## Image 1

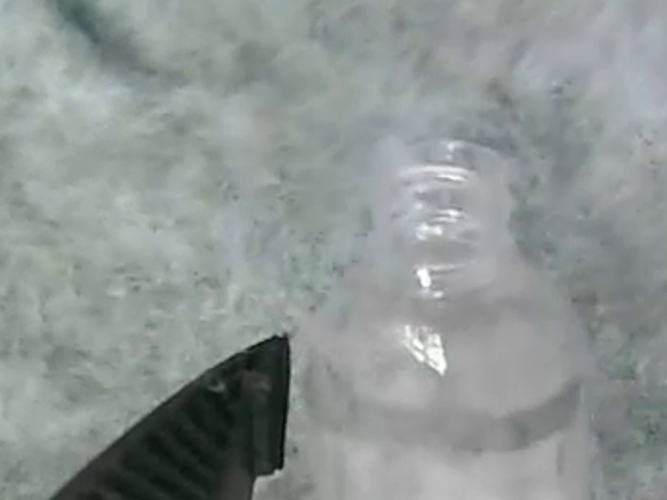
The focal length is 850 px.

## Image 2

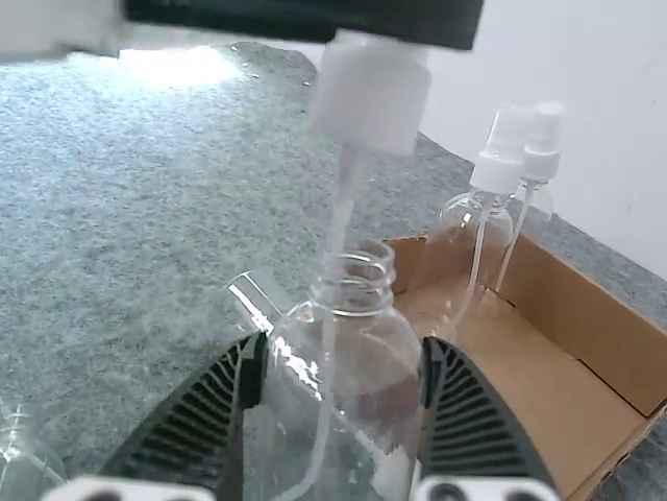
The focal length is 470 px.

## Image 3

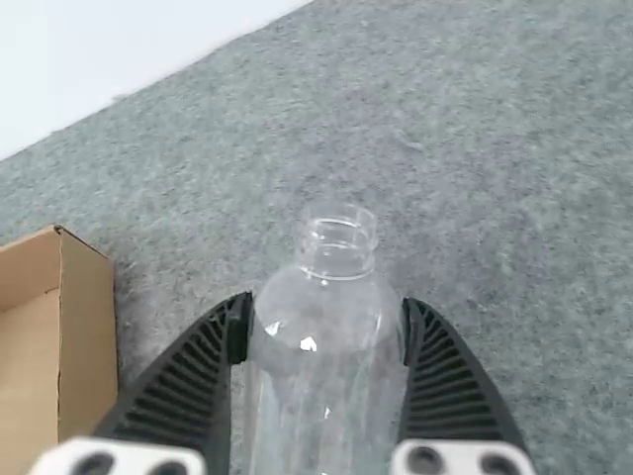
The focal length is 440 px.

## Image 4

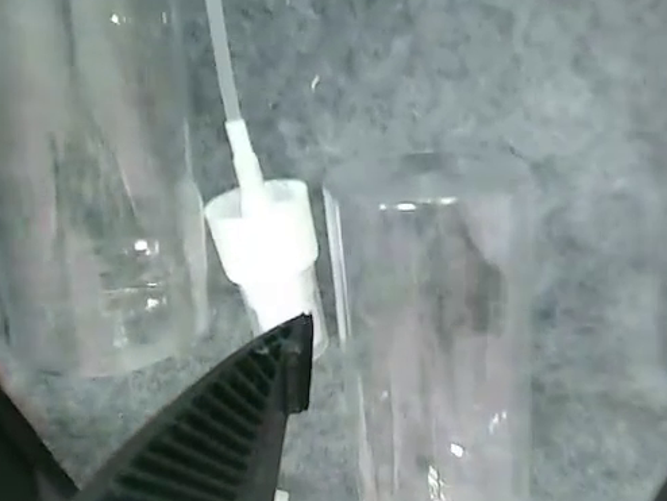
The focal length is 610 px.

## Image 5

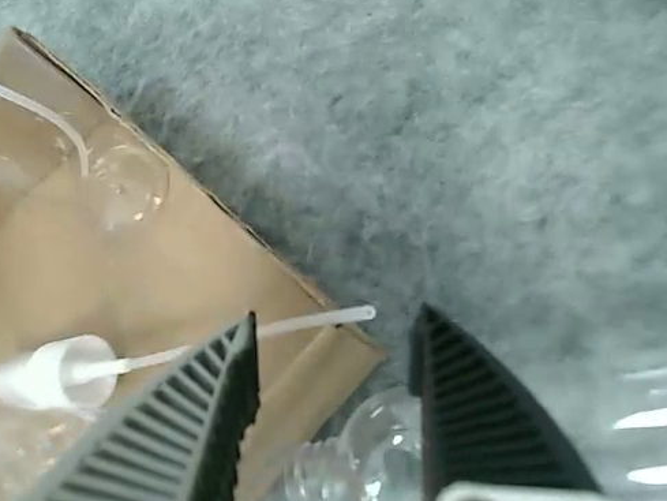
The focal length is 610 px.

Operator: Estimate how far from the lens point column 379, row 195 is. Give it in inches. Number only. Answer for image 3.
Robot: 11.3
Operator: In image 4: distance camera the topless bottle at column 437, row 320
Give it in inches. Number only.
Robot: 6.3
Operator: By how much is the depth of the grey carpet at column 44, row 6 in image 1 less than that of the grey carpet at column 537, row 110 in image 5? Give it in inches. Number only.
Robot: 2.4
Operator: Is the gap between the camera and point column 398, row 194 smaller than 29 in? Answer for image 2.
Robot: Yes.
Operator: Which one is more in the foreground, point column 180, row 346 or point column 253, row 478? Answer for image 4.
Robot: point column 253, row 478
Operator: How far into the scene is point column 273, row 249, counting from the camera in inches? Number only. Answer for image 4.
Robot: 5.4
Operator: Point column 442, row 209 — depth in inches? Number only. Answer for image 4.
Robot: 5.9
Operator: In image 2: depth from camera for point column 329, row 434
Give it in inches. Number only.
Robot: 4.9
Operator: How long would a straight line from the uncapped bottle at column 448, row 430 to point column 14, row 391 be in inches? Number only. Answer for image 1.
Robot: 3.0
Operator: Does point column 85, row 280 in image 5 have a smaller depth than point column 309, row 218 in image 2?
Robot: Yes.
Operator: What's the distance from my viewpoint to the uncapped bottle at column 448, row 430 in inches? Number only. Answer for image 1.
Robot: 5.5
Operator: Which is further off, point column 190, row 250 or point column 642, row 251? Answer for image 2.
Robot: point column 642, row 251
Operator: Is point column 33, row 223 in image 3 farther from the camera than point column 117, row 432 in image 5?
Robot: Yes.
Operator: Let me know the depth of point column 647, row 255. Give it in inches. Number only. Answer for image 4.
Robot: 5.9
